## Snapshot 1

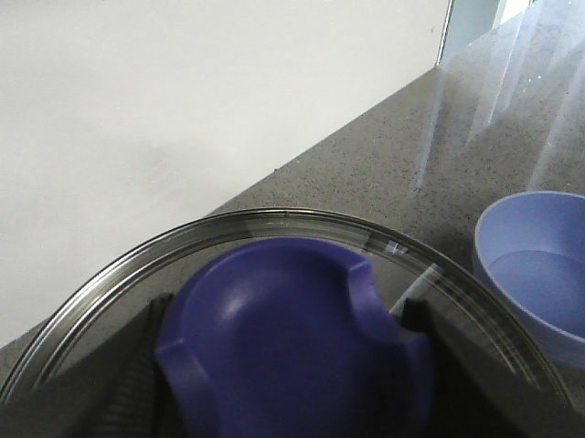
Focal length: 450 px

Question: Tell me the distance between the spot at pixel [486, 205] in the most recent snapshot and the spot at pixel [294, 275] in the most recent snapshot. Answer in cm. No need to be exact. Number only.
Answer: 41

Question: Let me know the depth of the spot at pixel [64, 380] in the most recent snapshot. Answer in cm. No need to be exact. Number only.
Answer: 7

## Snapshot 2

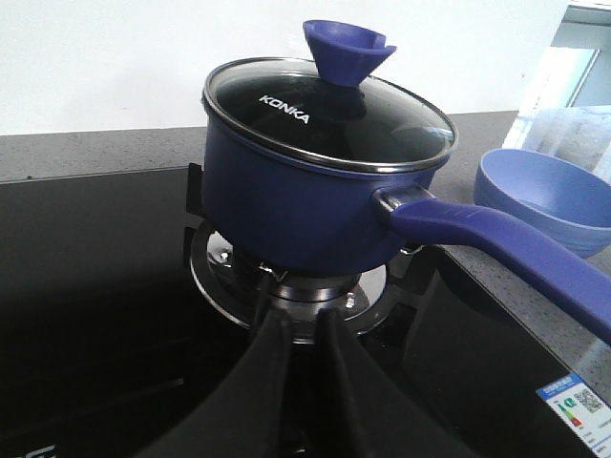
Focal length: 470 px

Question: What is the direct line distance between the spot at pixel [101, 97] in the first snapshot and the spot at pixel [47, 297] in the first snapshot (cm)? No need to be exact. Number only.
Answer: 17

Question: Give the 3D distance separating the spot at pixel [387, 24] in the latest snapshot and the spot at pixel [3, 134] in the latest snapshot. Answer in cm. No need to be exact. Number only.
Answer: 47

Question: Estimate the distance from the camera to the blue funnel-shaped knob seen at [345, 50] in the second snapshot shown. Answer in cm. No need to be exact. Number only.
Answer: 27

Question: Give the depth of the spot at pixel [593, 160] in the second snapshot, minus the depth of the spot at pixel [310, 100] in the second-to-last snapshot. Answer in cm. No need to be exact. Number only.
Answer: 20

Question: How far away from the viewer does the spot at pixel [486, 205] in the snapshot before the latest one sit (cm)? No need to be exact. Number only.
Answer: 46

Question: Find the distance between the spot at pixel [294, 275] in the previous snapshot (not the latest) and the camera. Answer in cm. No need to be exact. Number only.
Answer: 11

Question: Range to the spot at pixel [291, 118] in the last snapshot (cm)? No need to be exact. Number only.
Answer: 27

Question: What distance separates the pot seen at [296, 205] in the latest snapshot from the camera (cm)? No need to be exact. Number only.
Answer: 27

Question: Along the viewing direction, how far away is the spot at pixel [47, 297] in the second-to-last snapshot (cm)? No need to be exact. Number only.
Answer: 36

